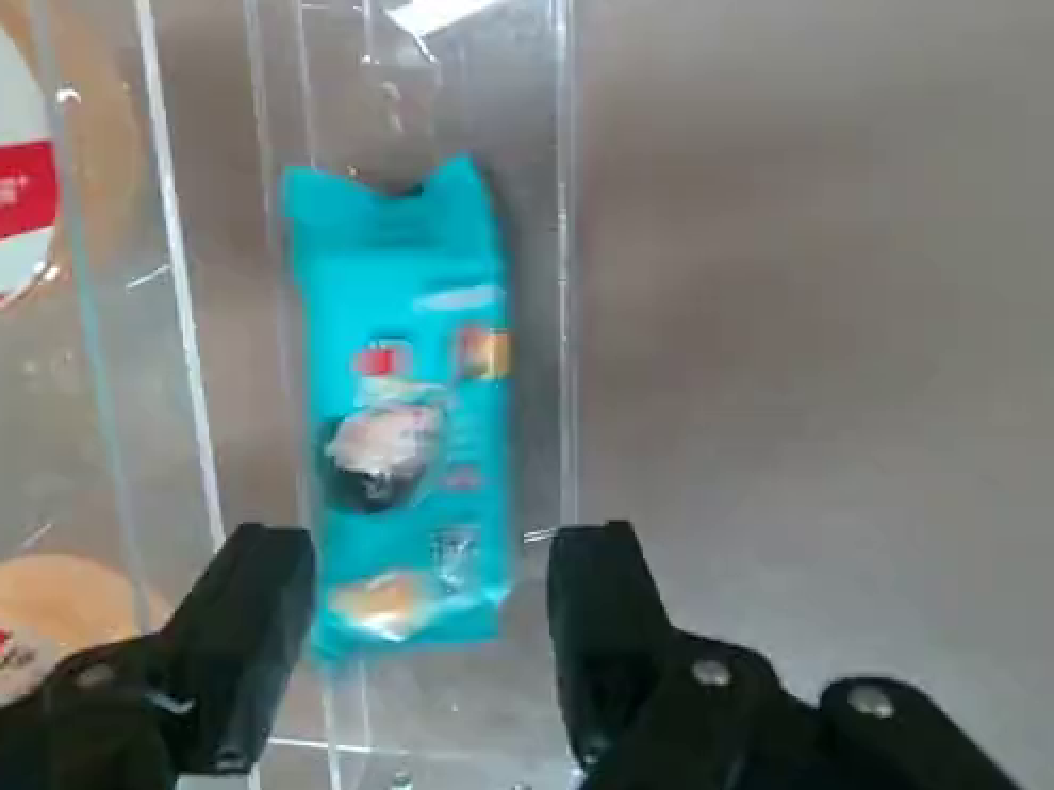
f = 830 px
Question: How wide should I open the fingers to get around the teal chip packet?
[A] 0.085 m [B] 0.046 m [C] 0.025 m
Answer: [B] 0.046 m

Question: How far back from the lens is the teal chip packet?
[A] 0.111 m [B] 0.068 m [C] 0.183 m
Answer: [C] 0.183 m

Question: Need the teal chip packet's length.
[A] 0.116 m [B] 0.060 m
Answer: [A] 0.116 m

